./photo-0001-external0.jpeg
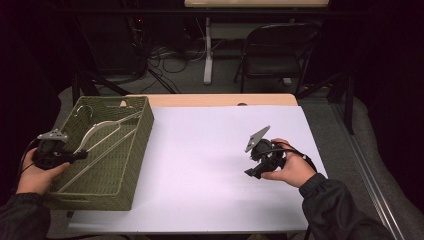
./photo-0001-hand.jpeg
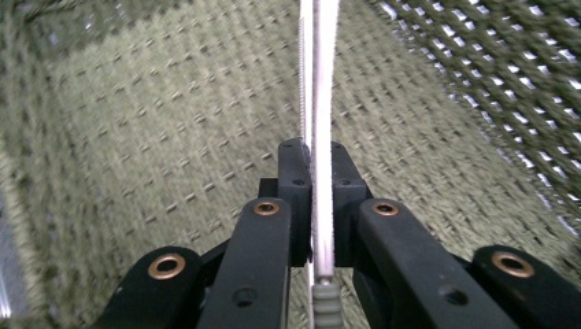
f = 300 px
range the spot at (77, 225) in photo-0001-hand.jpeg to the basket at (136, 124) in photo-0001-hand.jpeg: 0.074 meters
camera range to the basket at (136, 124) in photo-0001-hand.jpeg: 0.200 meters
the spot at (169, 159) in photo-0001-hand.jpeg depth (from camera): 0.192 meters
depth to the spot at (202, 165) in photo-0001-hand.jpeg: 0.191 meters
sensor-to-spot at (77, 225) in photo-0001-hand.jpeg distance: 0.160 meters
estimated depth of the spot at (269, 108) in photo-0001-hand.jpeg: 0.207 meters
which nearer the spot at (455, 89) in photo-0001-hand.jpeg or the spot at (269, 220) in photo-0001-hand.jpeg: the spot at (269, 220) in photo-0001-hand.jpeg
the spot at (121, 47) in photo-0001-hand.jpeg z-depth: 0.220 meters
